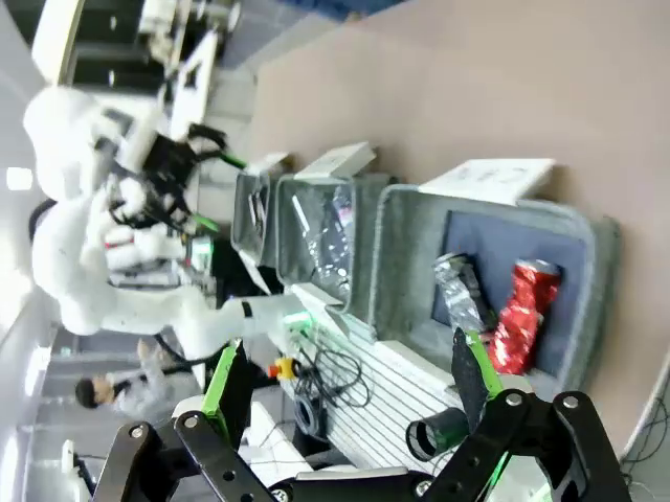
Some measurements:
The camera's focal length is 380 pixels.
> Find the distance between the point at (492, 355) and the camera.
40.7 centimetres
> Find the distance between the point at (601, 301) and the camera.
30.6 centimetres
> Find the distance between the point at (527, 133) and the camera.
40.6 centimetres
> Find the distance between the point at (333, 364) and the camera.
98.2 centimetres
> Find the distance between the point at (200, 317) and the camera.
94.2 centimetres
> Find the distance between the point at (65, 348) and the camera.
402.7 centimetres
